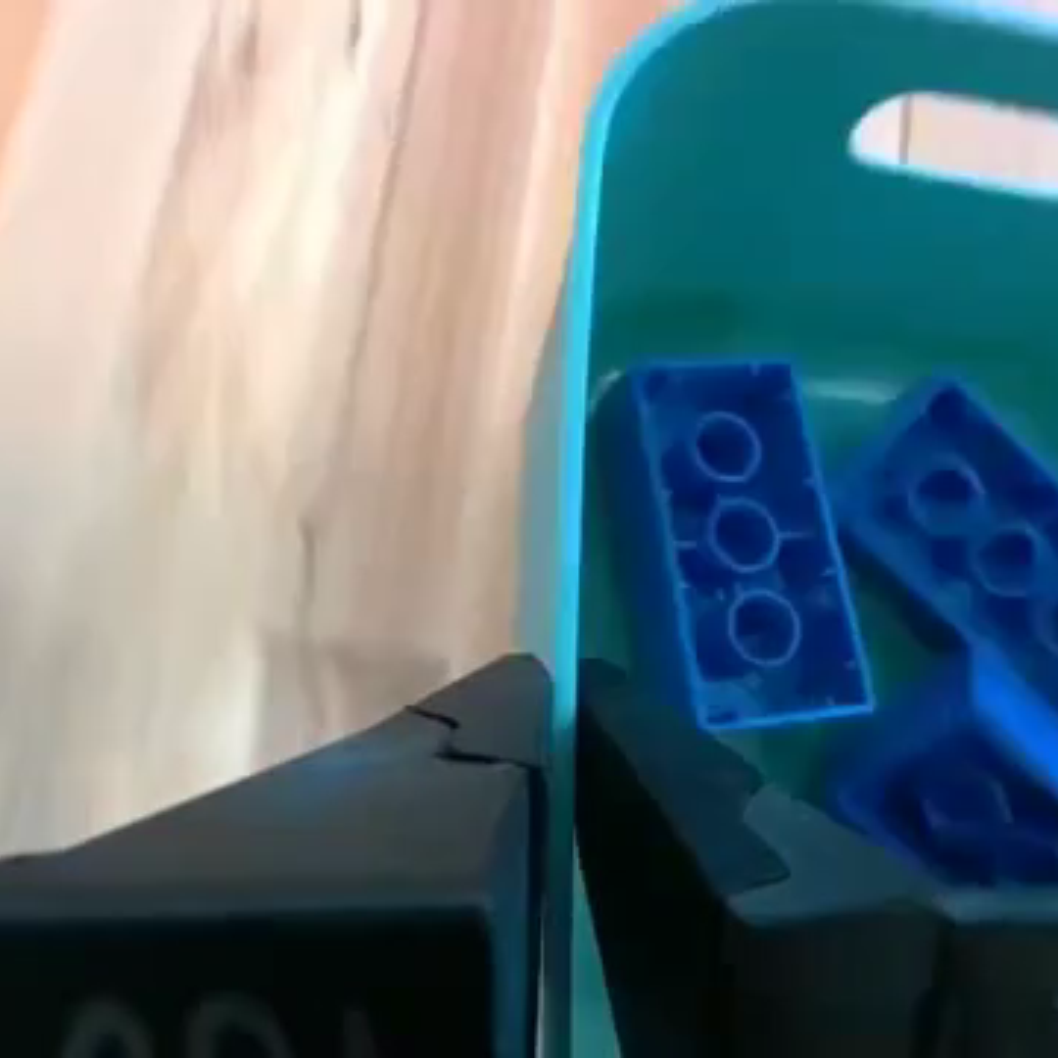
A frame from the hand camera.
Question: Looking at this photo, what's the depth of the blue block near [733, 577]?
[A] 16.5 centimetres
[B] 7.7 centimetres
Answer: A

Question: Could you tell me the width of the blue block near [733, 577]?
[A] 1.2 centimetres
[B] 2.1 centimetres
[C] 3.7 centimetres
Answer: C

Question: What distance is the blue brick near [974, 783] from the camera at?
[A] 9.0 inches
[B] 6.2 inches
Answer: B

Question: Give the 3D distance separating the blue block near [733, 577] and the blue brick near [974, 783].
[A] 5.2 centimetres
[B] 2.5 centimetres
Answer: A

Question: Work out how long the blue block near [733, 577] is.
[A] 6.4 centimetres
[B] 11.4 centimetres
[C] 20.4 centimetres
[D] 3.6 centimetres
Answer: A

